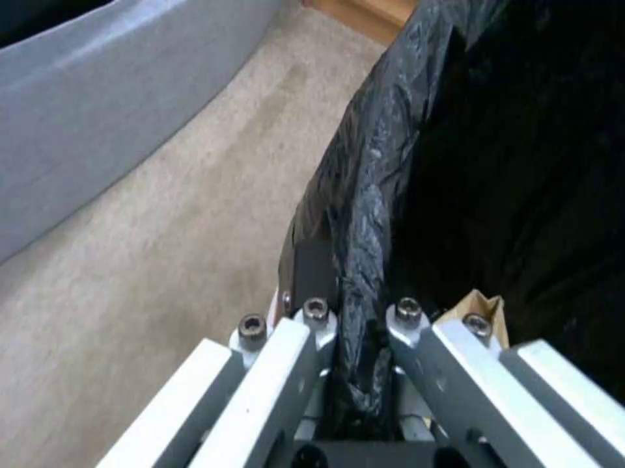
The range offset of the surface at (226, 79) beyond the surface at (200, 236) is 14.8 cm.
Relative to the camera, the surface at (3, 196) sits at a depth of 39.1 cm.
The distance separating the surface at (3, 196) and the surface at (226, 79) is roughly 39.0 cm.
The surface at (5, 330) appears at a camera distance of 39.8 cm.
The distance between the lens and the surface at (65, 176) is 44.1 cm.
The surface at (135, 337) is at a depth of 42.0 cm.
